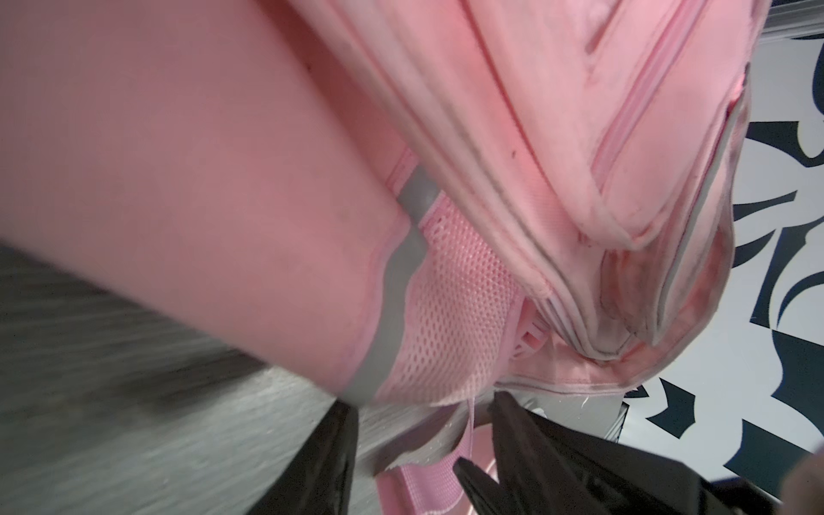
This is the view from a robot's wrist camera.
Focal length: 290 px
Input: Nudging the bag @ 536,86 so it sits nearer the image's vertical centre line means moving it which way, left or right?
Output: left
Input: The bag @ 536,86 should sit in the middle of the final image. Trimming is not allowed, only adding canvas: which side, right or left?
Output: right
